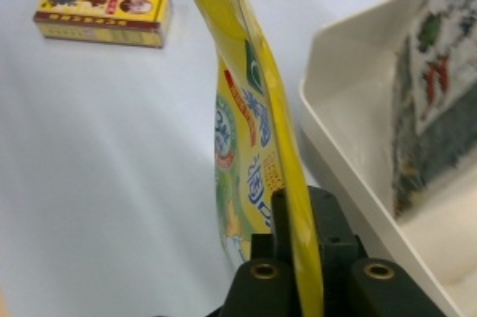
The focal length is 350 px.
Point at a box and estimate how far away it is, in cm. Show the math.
Position in the image: (114, 21)
Edge pixels: (36, 24), (167, 24)
Apparent span = 167 - 36 = 131 px
True span ~ 12.6 cm
Distance = focal length * true span / apparent span = 350 * 12.6 / 131 = 33.7 cm
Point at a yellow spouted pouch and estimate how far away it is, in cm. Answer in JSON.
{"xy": [260, 168], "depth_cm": 13.1}
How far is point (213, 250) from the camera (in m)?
0.27
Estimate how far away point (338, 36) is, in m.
0.26
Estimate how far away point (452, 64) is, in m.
0.19
